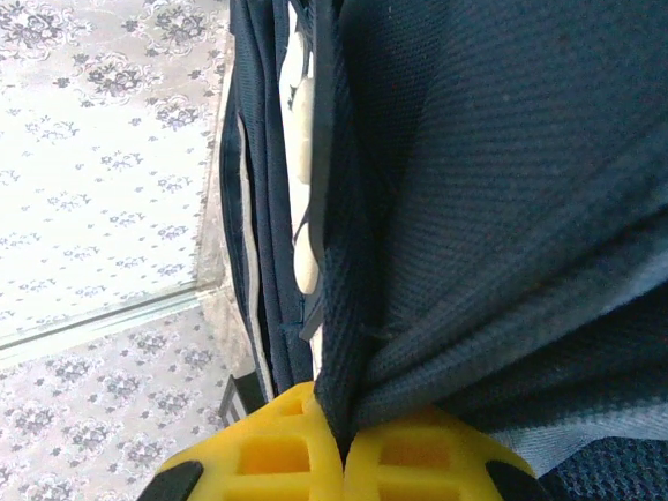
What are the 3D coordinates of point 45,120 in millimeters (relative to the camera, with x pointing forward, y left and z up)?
(454, 293, 132)

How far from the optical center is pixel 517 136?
0.07m

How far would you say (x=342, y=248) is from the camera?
0.08 meters

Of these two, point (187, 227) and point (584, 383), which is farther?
point (187, 227)

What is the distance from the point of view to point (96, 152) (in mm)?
517

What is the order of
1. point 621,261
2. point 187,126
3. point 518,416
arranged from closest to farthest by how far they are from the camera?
1. point 621,261
2. point 518,416
3. point 187,126

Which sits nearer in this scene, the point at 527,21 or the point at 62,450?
the point at 527,21

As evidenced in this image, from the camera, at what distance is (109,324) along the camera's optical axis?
0.79 meters

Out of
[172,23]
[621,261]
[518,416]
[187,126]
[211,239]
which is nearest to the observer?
[621,261]

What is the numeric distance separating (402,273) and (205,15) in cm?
45.3

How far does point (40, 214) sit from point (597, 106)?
2.082 feet

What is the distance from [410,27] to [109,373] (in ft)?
2.66

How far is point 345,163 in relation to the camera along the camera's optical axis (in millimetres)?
83

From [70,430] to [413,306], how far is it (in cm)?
79.9

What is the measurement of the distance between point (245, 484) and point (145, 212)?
0.64m

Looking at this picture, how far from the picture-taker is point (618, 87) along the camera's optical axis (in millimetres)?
55

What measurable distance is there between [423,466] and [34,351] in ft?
2.75

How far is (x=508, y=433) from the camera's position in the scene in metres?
0.07

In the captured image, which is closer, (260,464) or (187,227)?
(260,464)

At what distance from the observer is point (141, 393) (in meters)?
0.76

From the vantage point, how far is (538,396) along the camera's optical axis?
0.226ft

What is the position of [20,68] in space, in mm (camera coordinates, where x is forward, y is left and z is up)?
(401, 283, 164)

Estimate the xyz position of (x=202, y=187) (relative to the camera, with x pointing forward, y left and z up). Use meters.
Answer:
(0.657, 0.192, 0.092)
